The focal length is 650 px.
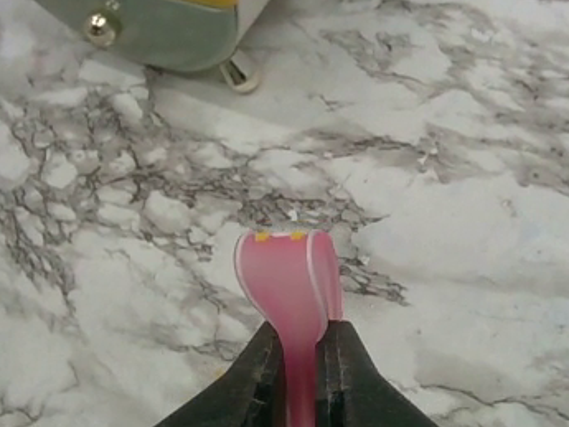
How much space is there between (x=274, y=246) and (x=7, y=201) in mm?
382

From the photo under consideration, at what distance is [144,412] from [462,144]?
9.60 inches

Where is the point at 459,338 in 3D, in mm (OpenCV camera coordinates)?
(92, 66, 334)

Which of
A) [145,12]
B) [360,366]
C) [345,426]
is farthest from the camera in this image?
[145,12]

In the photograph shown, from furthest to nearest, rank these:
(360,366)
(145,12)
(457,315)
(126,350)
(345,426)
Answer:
1. (145,12)
2. (126,350)
3. (457,315)
4. (360,366)
5. (345,426)

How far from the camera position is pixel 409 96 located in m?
0.42

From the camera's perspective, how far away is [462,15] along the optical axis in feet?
1.48

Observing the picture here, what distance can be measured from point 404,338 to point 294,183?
0.12 metres

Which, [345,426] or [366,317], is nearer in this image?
[345,426]

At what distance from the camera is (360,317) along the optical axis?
35.4 centimetres

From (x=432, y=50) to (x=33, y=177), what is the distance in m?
0.29

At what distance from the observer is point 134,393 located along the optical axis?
1.193ft

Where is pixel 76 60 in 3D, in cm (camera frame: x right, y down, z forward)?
(-15.8, -11.7, 51.8)

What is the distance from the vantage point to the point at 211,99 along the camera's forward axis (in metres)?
0.46

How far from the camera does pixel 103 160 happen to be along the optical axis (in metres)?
0.46

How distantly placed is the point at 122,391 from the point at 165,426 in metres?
0.30

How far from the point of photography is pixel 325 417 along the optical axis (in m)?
0.09

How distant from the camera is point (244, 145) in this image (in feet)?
1.43

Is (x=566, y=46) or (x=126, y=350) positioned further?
(x=566, y=46)

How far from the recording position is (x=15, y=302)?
414mm

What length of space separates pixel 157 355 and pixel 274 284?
0.27 m

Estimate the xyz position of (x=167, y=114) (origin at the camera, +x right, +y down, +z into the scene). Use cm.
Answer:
(-8.1, -6.8, 46.6)

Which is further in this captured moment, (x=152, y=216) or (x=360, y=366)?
(x=152, y=216)
